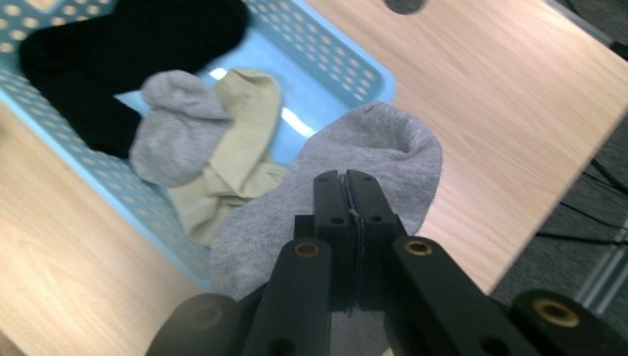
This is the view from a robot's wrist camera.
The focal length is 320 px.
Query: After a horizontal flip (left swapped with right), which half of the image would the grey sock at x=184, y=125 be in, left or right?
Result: right
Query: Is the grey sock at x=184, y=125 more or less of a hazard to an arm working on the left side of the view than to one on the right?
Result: more
